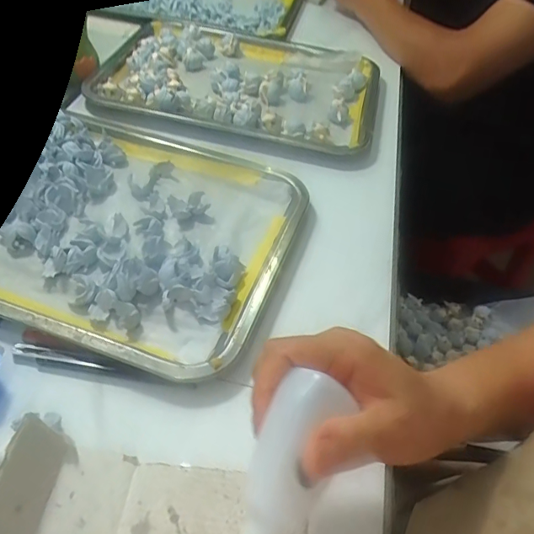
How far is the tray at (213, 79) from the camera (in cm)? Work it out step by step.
Edge pixels: (103, 64), (374, 119)
Real size across the view ≈ 36.5 cm
Size in pixels = √((374 − 103)² + (119 − 64)²) = 277 px
Focal length ≈ 490 px
Depth = focal length × real size / size in pixels = 490 × 36.5 / 277 = 64.6 cm
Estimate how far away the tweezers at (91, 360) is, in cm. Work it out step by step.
Edge pixels: (11, 353), (152, 376)
Real size across the view ≈ 10.2 cm
Size in pixels = √((152 − 11)² + (376 − 353)²) = 143 px
Depth = focal length × real size / size in pixels = 490 × 10.2 / 143 = 35.0 cm
